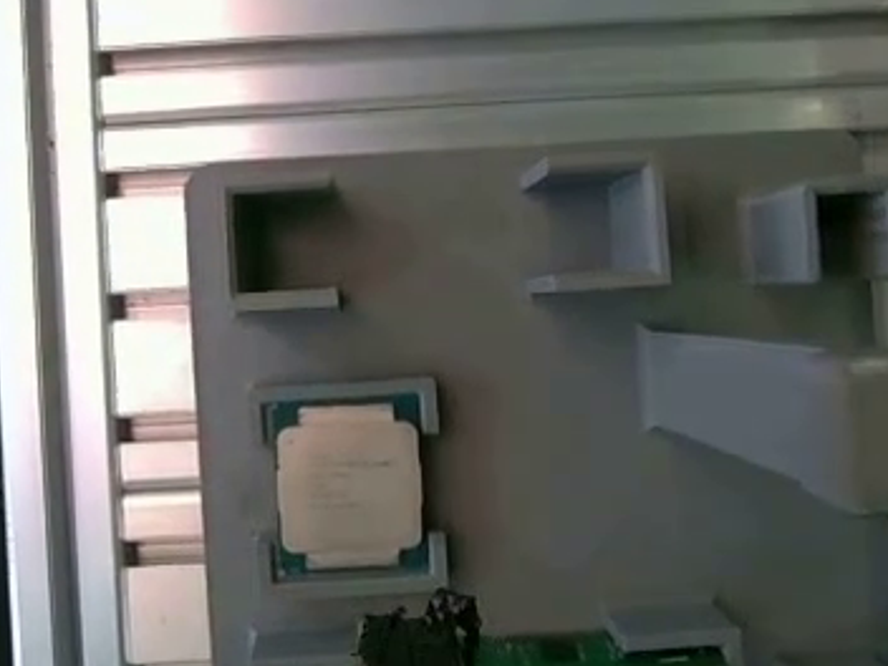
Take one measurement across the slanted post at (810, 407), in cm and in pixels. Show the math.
Actual size ≈ 2.7 cm
Edge pixels: (805, 489), (815, 348)
Apparent size = √((815 - 805)² + (489 - 348)²) = 141 px
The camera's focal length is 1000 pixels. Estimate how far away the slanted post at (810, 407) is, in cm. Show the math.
Depth = focal length · actual size / apparent size = 1000 · 2.7 / 141 = 19.1 cm
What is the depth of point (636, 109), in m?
0.327
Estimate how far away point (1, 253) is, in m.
0.325
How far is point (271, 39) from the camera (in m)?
0.327
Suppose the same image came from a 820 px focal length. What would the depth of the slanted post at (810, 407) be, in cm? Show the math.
Depth = focal length · actual size / apparent size = 820 · 2.7 / 141 = 15.7 cm
